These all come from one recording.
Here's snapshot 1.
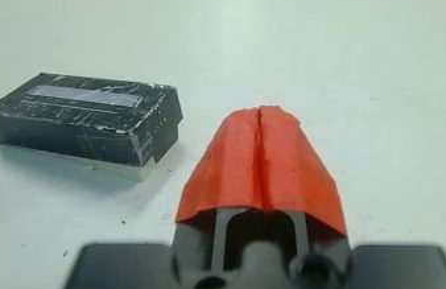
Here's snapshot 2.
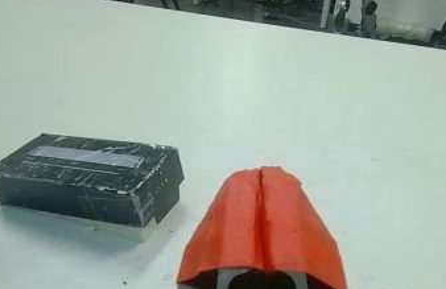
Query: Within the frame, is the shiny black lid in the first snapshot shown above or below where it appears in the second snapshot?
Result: above
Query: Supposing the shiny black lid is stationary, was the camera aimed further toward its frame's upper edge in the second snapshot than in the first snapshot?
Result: yes
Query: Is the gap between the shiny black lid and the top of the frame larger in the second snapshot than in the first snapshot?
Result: yes
